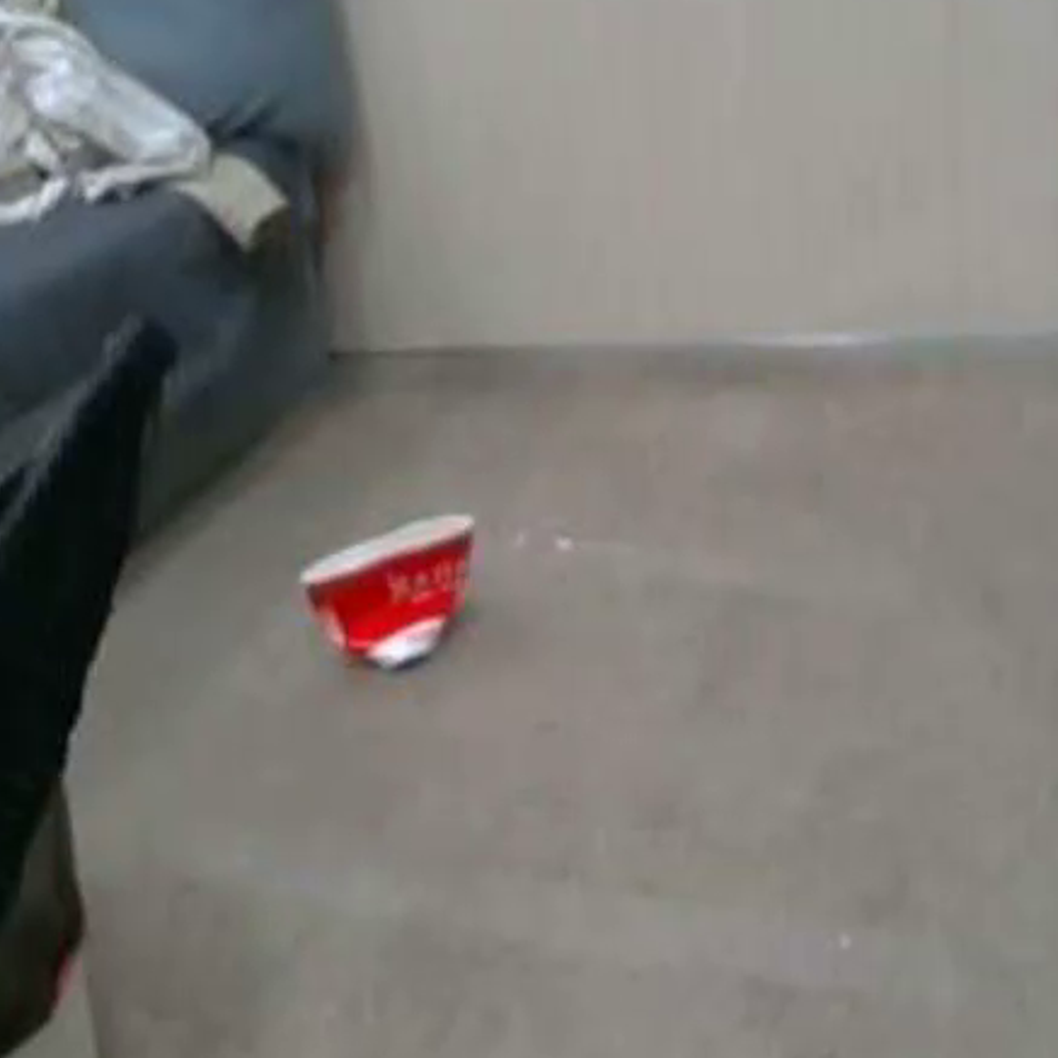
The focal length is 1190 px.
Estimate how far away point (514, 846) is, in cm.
86.1
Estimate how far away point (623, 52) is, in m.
1.48
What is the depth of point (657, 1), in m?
1.45
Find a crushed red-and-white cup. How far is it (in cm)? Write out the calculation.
Location: (383, 594)
Opposite edges: (324, 627), (469, 570)
Size in pixels = √((469 − 324)² + (627 − 570)²) = 156 px
Real size ≈ 13.6 cm
Depth = focal length × real size / size in pixels = 1190 × 13.6 / 156 = 103.7 cm
